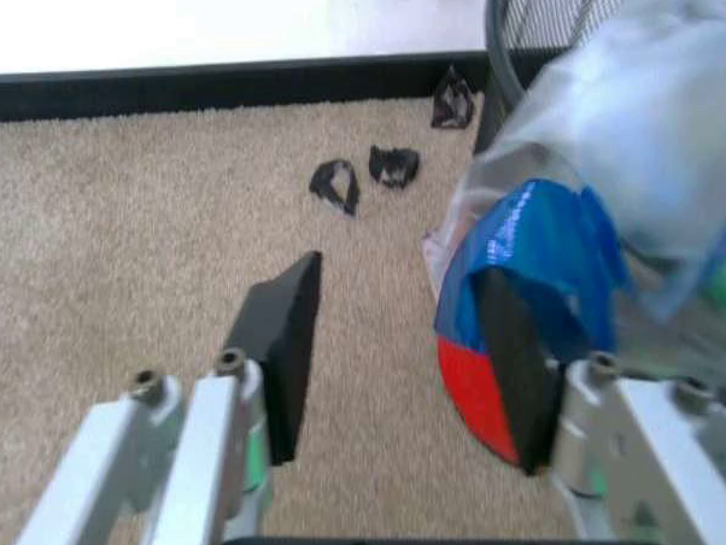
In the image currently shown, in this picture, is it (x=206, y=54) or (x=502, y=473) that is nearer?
(x=502, y=473)

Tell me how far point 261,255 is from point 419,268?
179mm

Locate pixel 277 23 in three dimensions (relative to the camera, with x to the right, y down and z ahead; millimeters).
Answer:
(-101, -225, 475)

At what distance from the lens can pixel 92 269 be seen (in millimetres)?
423

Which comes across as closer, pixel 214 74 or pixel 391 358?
pixel 391 358

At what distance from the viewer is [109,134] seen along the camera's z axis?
0.506m

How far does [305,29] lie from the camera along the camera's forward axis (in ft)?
1.593

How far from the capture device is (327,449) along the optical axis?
35.9 centimetres

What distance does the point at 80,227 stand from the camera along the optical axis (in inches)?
17.54

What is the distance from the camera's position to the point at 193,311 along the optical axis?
16.09 inches

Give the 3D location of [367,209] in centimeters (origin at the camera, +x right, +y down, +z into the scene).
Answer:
(0.6, -5.8, 47.9)

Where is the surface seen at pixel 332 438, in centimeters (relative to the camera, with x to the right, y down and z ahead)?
(-2.8, 11.6, 36.3)

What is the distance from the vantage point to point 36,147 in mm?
491

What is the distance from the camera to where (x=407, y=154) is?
51.6 centimetres

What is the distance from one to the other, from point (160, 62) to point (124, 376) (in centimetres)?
29.4

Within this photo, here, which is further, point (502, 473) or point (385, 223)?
point (385, 223)

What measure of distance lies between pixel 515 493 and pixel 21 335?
1.606 ft

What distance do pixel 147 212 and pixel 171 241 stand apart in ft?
0.154

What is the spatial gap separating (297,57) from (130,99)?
0.220 metres

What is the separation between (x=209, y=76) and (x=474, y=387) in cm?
42.9

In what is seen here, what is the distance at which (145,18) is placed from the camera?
452 millimetres
